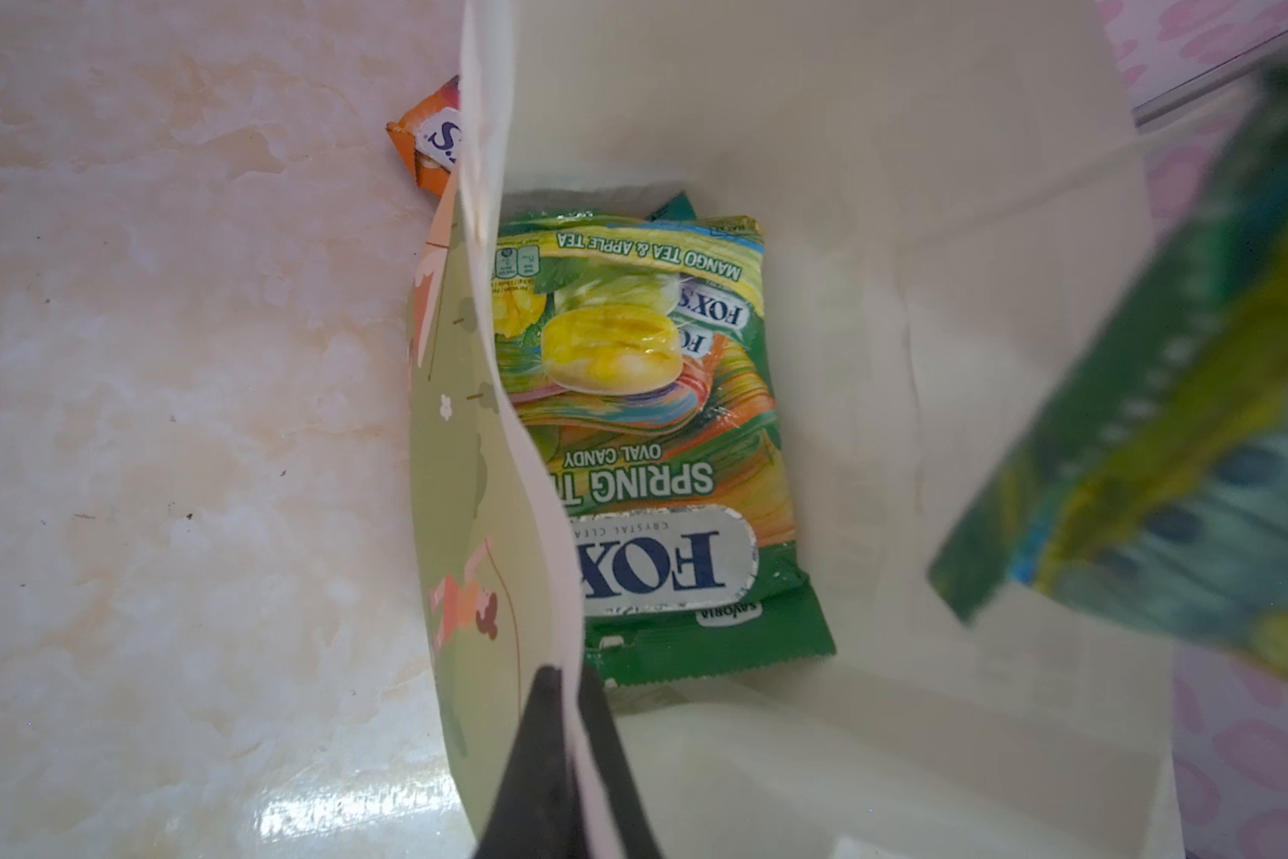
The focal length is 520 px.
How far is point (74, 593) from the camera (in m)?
0.244
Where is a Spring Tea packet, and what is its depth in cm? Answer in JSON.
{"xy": [629, 303], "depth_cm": 17.7}
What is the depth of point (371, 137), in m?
0.320
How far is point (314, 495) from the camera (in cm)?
28.3
